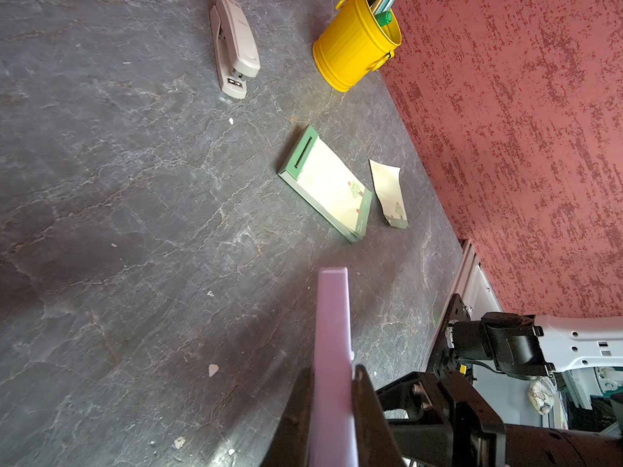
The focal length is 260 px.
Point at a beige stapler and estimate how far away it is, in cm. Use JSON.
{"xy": [237, 55], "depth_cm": 27.5}
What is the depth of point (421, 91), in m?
0.642
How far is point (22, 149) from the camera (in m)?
0.180
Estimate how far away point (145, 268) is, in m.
0.210
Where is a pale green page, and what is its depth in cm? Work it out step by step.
Location: (330, 183)
Opposite edges: (306, 159), (359, 209)
Apparent size = sqrt((359 - 306)^2 + (209 - 159)^2) = 73 px
Real size: about 10.4 cm
Distance from the camera = focal length * real size / apparent size = 260 * 10.4 / 73 = 37.0 cm
